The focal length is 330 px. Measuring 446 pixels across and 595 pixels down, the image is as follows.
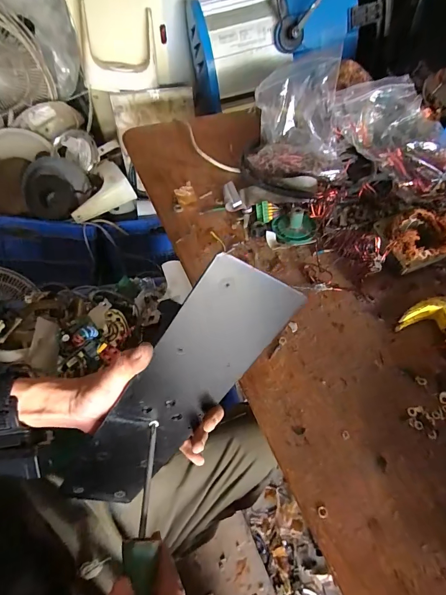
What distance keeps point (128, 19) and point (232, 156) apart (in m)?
0.65

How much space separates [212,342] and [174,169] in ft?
1.55

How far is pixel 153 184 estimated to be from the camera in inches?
24.06

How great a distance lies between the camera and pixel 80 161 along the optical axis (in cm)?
114.4

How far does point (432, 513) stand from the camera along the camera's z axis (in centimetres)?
27.7

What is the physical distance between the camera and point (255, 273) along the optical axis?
0.739 ft

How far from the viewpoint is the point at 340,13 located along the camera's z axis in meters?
0.88

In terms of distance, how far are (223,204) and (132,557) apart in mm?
459

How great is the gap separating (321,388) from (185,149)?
1.744ft

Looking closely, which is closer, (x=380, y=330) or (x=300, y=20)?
(x=380, y=330)

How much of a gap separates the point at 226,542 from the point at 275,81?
1032mm

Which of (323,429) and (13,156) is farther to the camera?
(13,156)

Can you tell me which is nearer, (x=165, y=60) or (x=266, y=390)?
(x=266, y=390)

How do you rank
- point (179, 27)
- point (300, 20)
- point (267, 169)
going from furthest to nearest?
point (179, 27) → point (300, 20) → point (267, 169)

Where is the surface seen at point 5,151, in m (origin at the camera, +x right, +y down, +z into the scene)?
(-0.675, -0.453, 1.073)

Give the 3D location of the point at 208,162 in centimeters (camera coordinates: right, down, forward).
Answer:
(-2.6, -25.4, 63.9)

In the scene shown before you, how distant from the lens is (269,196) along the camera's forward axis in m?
0.53

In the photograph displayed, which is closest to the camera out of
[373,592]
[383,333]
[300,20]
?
[373,592]

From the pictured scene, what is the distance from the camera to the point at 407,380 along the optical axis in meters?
0.35

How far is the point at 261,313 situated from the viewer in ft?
0.81

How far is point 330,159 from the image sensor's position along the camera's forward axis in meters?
0.55

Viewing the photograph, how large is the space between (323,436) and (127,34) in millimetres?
1206

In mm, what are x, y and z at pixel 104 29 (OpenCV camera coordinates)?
(-344, -778, 1011)
